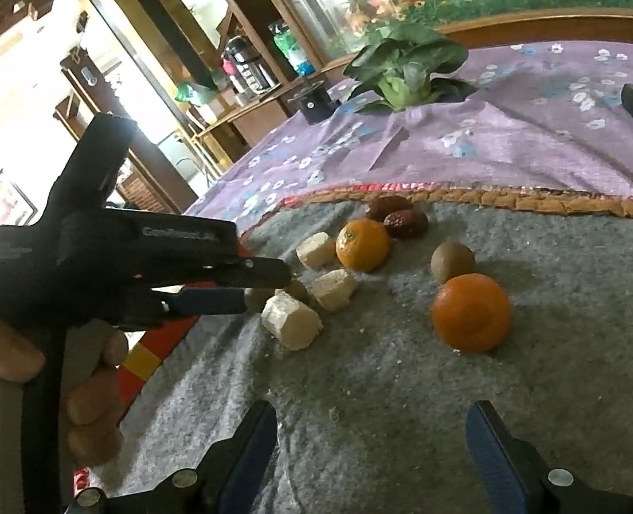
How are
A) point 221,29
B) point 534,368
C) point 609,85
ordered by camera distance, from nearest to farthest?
point 534,368, point 609,85, point 221,29

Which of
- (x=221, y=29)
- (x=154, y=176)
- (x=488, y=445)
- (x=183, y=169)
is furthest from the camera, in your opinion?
(x=183, y=169)

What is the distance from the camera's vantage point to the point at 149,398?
0.825 feet

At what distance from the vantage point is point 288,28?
136.2 cm

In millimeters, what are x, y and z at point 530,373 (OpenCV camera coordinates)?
(88, 46, 121)

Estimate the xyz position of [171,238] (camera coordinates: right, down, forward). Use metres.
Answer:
(-0.062, -0.010, 0.142)

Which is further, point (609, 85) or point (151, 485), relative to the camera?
point (609, 85)

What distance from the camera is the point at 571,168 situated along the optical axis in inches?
7.41

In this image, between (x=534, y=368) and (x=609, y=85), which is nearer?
(x=534, y=368)

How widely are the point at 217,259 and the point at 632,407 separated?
0.611 ft

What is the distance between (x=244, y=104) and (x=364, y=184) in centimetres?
169.9

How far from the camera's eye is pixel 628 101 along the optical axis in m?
0.202

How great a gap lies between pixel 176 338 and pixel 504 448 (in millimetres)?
275

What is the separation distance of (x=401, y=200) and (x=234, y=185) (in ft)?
1.272

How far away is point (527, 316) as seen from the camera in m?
0.140

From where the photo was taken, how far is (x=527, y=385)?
0.386 feet

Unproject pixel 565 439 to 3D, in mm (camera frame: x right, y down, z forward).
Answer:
(91, 64, 93)

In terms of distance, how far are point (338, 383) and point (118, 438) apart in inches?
4.74

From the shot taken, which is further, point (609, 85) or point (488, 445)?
point (609, 85)

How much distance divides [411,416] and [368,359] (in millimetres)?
42

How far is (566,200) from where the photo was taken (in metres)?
0.166

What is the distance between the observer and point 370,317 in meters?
0.194

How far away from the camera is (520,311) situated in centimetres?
14.4
